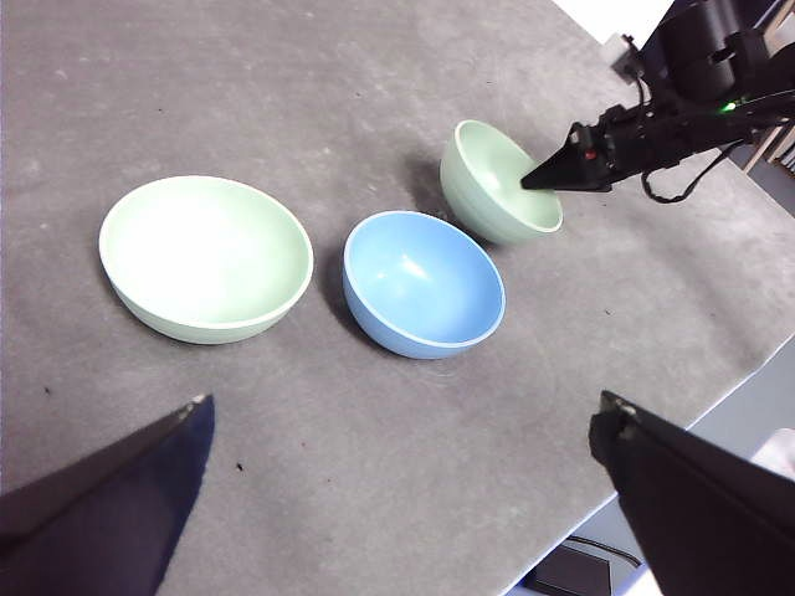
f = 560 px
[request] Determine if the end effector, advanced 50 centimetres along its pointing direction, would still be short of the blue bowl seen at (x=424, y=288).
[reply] No
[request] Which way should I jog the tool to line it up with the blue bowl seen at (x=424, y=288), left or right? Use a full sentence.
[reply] To line up with the blue bowl seen at (x=424, y=288), the gripper must shift right.
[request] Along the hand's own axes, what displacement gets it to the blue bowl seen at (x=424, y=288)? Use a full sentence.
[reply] You'd move 1.6 centimetres to the right, 9.6 centimetres down and 36.1 centimetres forward.
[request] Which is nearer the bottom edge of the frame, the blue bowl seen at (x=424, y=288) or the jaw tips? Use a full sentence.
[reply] The jaw tips are closer to the bottom edge than the blue bowl seen at (x=424, y=288).
